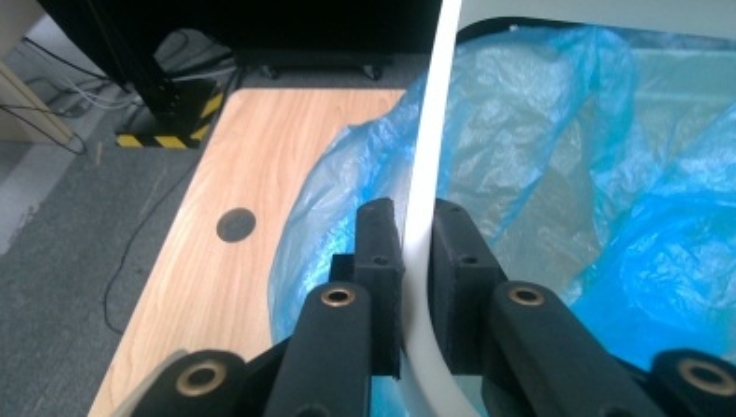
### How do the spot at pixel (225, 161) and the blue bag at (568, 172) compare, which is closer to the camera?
The blue bag at (568, 172).

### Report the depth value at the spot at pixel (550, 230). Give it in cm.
18.9 cm.

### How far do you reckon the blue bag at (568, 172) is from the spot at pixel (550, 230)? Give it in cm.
2.8 cm.

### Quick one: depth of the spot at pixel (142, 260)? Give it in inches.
45.7 in.

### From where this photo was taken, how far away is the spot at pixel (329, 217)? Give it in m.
0.162 m.

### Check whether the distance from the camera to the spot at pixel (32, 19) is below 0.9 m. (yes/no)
No.

